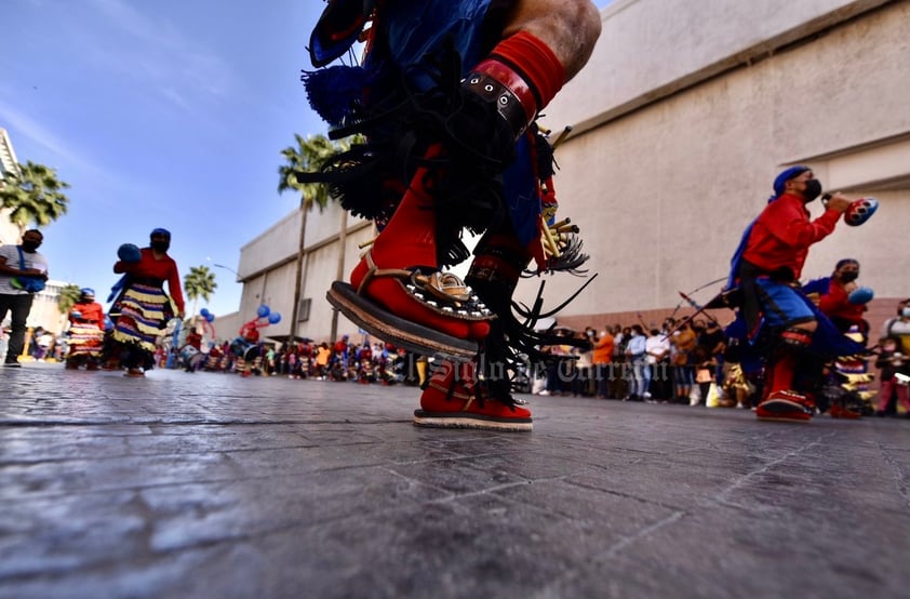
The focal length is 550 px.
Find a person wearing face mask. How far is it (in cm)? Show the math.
Position in the image: (783, 292)
Edges: (785, 420), (789, 169)
Size in pixels = sqrt((789 - 785)^2 + (420 - 169)^2) = 251 px
Physical size: about 180.7 cm
Depth = focal length * physical size / size in pixels = 550 * 180.7 / 251 = 396.0 cm
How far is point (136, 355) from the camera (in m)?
5.429
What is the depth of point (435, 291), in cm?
200.0
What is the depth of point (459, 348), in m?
1.963
